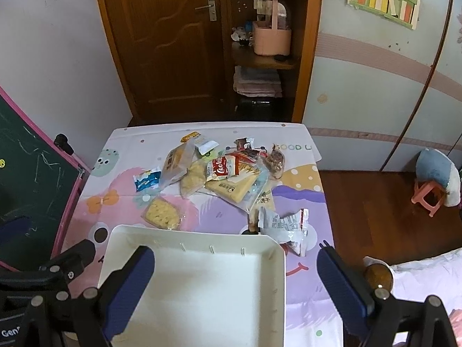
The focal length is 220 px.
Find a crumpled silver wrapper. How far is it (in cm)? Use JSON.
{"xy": [286, 226], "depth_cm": 38.4}
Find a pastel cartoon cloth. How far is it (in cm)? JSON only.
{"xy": [315, 216], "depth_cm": 45.4}
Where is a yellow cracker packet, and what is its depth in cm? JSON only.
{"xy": [162, 214], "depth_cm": 43.6}
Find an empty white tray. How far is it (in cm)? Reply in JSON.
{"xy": [199, 300], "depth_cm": 35.7}
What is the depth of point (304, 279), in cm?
37.3
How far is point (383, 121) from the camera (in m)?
0.994
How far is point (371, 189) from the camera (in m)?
1.293
